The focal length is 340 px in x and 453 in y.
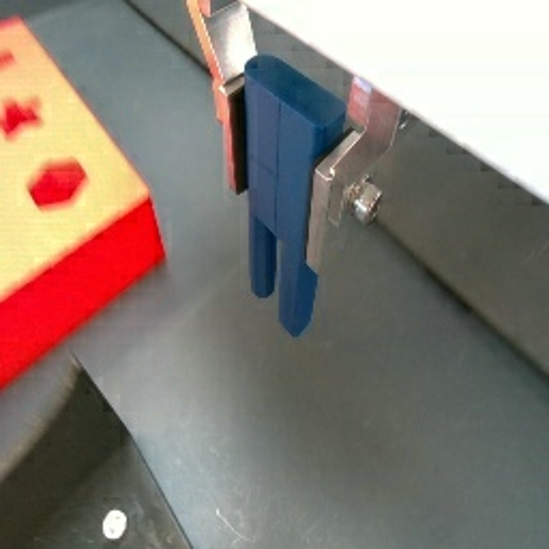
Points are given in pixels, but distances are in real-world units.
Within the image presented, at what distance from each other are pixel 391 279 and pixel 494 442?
0.099 meters

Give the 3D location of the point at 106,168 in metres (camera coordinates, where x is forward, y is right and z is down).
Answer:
(0.218, -0.106, -0.052)

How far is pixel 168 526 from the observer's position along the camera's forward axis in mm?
166

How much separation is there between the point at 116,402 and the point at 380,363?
16.6cm

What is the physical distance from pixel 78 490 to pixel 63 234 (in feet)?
0.343

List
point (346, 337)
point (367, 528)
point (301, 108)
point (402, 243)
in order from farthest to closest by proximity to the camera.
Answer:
point (402, 243), point (346, 337), point (367, 528), point (301, 108)

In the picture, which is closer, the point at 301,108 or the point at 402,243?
the point at 301,108

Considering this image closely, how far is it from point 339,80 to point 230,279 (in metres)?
0.157

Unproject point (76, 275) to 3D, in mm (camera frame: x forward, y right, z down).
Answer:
(200, -116, 0)

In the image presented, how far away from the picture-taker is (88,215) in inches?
7.86

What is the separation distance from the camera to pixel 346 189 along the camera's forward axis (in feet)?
0.340

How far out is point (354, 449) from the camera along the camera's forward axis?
193 mm

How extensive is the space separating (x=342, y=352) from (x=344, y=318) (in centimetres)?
2.0

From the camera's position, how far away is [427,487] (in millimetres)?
185

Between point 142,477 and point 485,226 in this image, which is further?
point 485,226

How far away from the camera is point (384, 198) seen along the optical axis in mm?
261

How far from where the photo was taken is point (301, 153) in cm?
10.9

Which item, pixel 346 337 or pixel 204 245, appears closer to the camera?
pixel 346 337

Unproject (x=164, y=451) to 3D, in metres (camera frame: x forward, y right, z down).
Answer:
(0.189, -0.059, 0.075)

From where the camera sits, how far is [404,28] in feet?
0.198

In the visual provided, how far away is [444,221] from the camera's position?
0.239 m

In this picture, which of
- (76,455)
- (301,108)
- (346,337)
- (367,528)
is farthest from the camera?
(346,337)

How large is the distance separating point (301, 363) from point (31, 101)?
24.5 centimetres
